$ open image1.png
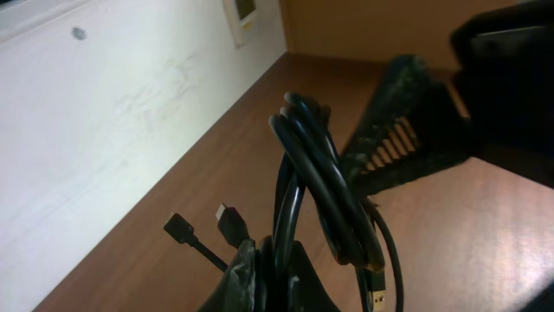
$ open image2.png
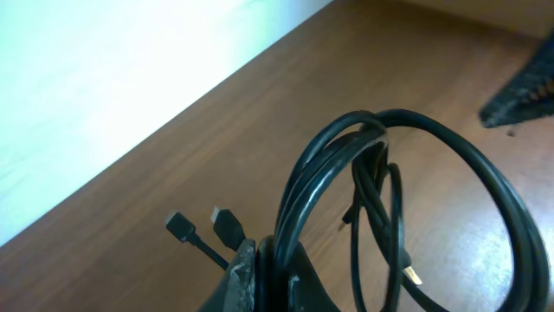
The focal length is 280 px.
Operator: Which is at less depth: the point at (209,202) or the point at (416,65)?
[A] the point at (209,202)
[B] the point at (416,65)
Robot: A
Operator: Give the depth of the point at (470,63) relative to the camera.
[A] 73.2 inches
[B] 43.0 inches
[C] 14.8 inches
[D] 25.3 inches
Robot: D
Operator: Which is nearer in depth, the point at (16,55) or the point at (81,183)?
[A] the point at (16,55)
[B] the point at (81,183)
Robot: A
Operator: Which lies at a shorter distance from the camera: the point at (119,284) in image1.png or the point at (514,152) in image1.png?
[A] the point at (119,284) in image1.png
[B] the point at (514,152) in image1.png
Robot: B
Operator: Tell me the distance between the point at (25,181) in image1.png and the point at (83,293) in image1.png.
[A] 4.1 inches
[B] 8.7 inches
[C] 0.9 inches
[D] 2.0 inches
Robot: B
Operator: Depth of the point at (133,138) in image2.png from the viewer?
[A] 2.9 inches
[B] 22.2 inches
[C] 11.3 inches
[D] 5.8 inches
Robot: B
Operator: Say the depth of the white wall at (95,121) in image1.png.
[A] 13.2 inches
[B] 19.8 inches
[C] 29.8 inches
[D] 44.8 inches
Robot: B
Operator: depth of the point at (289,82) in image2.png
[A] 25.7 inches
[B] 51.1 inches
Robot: A
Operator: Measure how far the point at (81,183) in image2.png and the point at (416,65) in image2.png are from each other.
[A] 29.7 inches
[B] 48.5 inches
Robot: A
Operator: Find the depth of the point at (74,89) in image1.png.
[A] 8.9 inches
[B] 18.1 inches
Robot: B
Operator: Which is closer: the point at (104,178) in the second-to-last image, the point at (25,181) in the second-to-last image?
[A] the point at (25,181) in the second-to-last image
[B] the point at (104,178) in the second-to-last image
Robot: A
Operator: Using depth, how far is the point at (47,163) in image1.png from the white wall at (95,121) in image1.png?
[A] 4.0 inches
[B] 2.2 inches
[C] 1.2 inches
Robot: A
